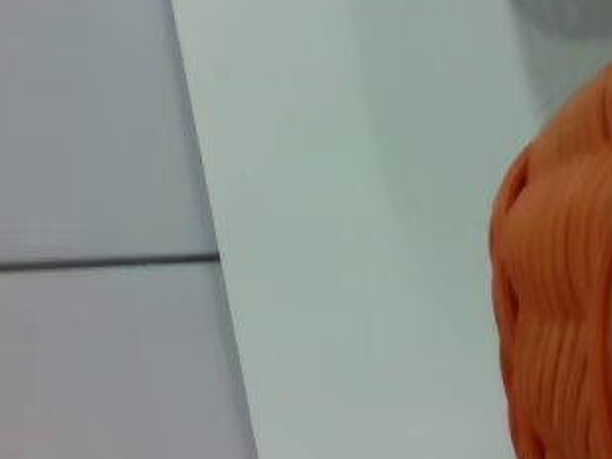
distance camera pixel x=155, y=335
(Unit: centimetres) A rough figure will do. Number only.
48

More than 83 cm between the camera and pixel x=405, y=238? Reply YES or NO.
NO

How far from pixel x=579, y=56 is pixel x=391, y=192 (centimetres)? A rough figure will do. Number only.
9

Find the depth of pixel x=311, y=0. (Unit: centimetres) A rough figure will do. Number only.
47

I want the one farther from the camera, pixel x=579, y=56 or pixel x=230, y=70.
pixel x=230, y=70

